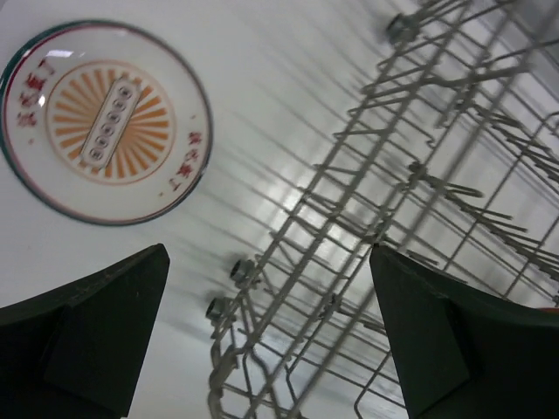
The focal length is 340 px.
How far in front of the tool tip does the rack at [408, 179] sit along the tool axis, ignoring sideways offset (cm)? Tell me briefly.
=> Looks like 22.4 centimetres.
Is the orange sunburst at [144, 147] to the gripper's left or to its right? Tell me briefly.
=> Left.
How deep is the orange sunburst at [144, 147] relative to the fingertips, in the gripper's pointing direction (cm)? Tell me briefly.
=> 20.3 centimetres more.
Which side of the fingers is the rack at [408, 179] on, and how far over (cm)? Tell me briefly.
=> Best guess: 16.7 centimetres right.
